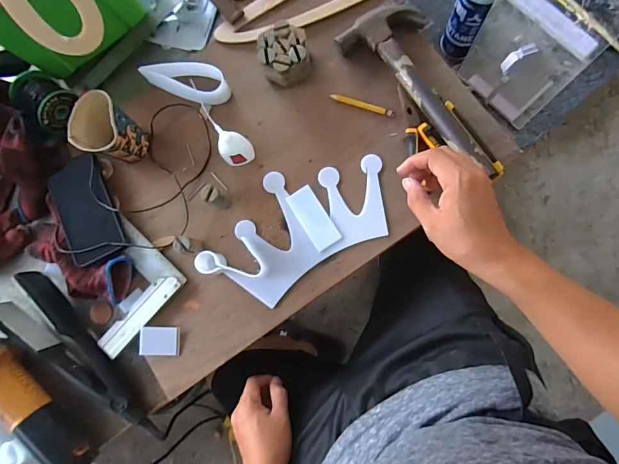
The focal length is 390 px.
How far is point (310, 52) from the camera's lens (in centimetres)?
59.7

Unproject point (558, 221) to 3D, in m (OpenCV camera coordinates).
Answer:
(0.788, -0.033, 1.228)

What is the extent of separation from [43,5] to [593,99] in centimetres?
150.5

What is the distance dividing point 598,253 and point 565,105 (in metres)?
0.710

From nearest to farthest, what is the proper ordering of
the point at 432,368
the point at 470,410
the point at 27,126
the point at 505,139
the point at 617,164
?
the point at 470,410, the point at 432,368, the point at 505,139, the point at 27,126, the point at 617,164

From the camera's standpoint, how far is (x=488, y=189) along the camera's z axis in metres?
0.385

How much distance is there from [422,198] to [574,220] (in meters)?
1.066

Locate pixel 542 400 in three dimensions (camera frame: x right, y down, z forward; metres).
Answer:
(0.260, 0.188, 0.434)

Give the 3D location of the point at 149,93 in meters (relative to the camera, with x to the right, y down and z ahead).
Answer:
(-0.264, -0.229, 0.651)

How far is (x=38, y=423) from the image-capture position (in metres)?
0.518

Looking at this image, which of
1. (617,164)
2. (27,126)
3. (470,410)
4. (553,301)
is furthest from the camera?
(617,164)

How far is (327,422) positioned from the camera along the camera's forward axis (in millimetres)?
497

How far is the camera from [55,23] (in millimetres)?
477

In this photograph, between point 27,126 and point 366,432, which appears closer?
point 366,432

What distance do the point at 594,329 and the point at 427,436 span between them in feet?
0.597

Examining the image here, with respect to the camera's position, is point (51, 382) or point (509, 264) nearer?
point (509, 264)

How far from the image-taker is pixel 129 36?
63.2 cm

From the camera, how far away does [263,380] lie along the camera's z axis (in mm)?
567

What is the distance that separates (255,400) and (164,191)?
332mm

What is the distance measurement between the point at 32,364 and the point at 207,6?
61.8 cm

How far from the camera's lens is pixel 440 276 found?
1.871ft

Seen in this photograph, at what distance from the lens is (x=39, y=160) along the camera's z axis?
62.2 centimetres

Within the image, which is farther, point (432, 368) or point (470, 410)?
point (432, 368)
